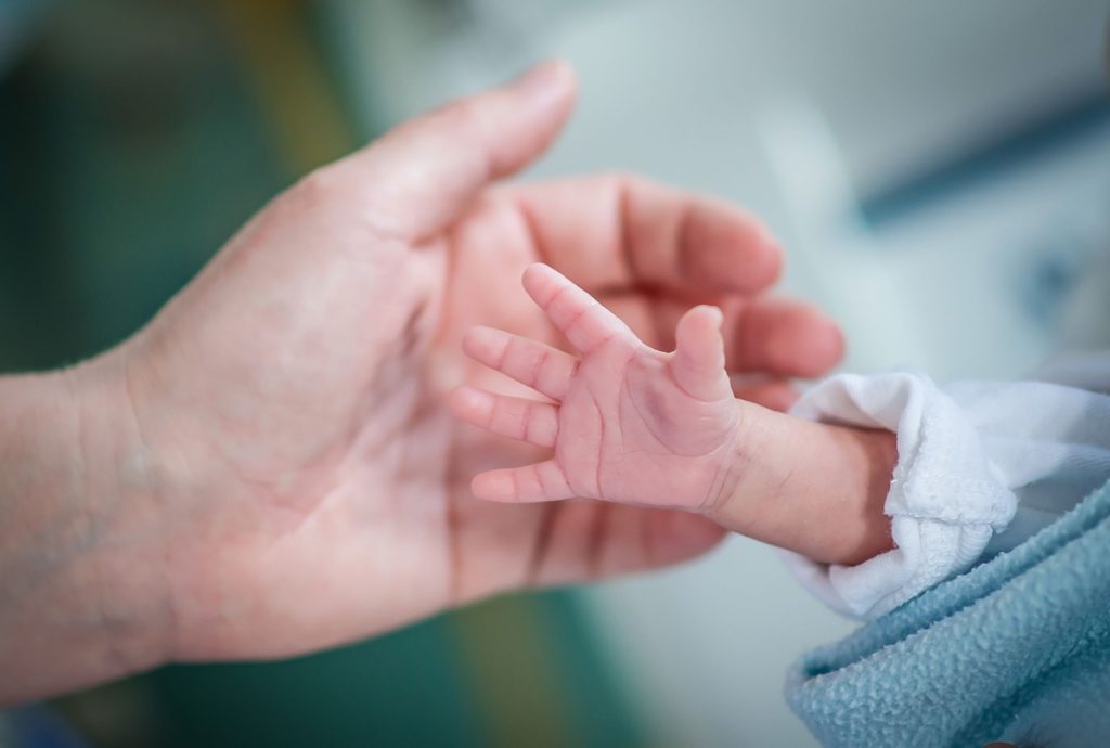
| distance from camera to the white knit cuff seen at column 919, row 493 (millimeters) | 229 |
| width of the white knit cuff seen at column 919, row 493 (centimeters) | 5.0 |
